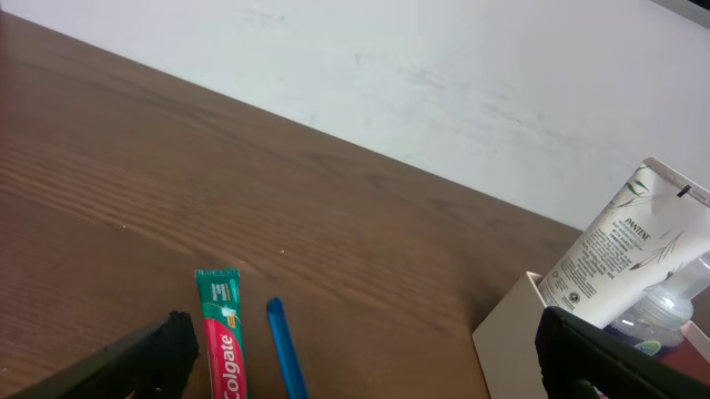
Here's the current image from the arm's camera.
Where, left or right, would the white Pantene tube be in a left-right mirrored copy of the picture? left
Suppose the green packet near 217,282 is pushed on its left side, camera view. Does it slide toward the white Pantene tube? yes
